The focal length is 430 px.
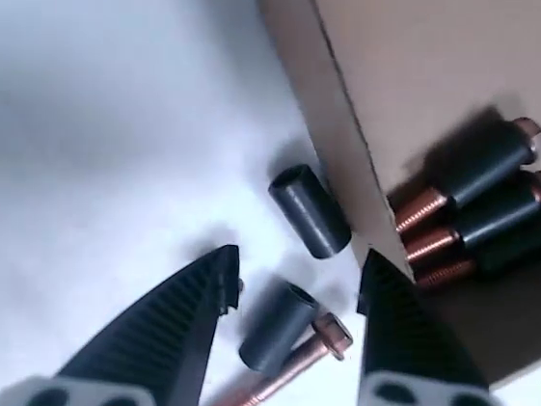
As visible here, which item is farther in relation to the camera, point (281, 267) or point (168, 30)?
point (281, 267)

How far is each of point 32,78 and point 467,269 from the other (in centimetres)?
17.9

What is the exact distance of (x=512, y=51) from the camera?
174 mm

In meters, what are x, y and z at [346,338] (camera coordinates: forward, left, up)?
(0.173, -0.030, -0.053)

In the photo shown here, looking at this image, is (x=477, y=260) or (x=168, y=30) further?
(x=477, y=260)

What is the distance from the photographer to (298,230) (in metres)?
0.162

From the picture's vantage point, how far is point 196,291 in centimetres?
11.2

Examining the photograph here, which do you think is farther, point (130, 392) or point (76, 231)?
point (76, 231)

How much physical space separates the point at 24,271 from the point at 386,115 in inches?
5.74

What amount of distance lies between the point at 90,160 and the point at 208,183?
0.042 meters

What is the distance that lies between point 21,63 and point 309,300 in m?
0.133

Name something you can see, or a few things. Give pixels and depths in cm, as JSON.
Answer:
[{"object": "bare bolt", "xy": [282, 377], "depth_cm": 17.8}, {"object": "loose sleeve", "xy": [309, 207], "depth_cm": 15.6}]

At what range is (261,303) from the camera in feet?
0.583

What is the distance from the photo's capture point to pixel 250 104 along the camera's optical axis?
159 millimetres

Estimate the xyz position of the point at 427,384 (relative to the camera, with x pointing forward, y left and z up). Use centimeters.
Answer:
(8.1, -2.9, -3.3)

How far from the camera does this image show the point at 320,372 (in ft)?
0.628

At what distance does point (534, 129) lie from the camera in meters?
0.165

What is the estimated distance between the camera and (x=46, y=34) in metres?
0.140
